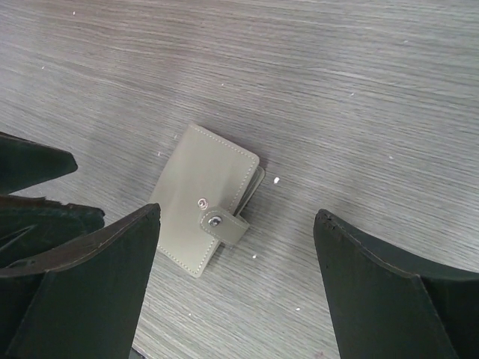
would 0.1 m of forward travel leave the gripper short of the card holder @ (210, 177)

No.

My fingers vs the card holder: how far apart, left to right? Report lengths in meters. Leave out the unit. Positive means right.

-0.020

